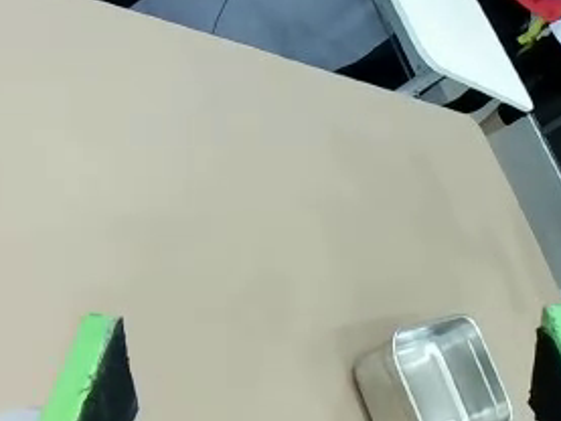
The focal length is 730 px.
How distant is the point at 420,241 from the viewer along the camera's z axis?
87.2cm

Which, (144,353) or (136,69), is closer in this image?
(144,353)

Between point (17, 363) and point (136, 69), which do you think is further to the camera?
point (136, 69)

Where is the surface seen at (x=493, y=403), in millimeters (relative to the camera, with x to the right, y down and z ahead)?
(219, 206, 733)

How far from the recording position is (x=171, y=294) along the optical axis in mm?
540

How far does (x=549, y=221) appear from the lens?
91.01 inches

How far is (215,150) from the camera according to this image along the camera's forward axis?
2.160 ft

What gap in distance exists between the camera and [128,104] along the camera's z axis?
59.8 centimetres

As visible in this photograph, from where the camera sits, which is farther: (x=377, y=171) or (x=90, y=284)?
(x=377, y=171)

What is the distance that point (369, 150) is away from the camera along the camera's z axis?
0.887m

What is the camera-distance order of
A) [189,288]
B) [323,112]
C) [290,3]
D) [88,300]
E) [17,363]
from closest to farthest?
[17,363]
[88,300]
[189,288]
[323,112]
[290,3]

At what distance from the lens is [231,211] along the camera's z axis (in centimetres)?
63.7

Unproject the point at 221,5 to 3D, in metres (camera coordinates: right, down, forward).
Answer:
(-0.216, -0.733, 2.563)

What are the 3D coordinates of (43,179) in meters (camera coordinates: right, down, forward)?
(-0.166, -0.019, 0.497)

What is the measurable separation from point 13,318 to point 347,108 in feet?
1.836

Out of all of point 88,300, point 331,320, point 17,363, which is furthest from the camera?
point 331,320

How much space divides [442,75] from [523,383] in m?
0.690

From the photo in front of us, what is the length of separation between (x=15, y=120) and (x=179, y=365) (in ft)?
0.683

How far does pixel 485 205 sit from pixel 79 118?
2.346 ft

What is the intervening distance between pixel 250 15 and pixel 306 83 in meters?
1.925

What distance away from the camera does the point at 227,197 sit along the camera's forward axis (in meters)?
0.641

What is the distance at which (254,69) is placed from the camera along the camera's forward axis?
775 millimetres

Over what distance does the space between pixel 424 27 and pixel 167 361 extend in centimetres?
104.3
